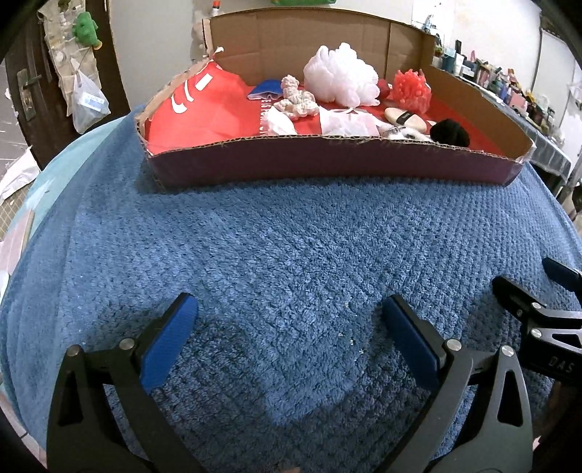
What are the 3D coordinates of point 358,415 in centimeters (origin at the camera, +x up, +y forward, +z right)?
(-7.8, 6.8, 3.0)

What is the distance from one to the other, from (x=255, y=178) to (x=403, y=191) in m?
0.106

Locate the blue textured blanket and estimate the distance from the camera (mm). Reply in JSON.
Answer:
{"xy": [291, 247], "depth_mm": 122}

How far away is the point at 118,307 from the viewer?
9.4cm

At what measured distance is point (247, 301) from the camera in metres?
0.103

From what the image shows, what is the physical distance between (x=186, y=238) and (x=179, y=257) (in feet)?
0.044

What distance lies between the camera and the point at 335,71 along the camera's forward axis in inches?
7.19

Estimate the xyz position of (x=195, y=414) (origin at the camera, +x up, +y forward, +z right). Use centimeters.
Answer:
(-8.0, 6.7, -4.1)

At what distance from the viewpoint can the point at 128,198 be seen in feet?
0.486

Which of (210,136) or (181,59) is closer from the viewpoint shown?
(210,136)

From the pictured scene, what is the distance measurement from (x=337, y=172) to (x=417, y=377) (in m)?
0.130

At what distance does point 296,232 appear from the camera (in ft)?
0.420

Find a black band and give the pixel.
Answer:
(404, 118)

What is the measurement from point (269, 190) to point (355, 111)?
0.150 metres

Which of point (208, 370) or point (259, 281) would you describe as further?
point (259, 281)

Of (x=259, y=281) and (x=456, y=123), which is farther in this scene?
(x=456, y=123)

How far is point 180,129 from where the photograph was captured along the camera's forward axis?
0.487 ft

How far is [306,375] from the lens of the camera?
8.2 centimetres

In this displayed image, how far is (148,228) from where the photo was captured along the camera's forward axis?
12.9 centimetres
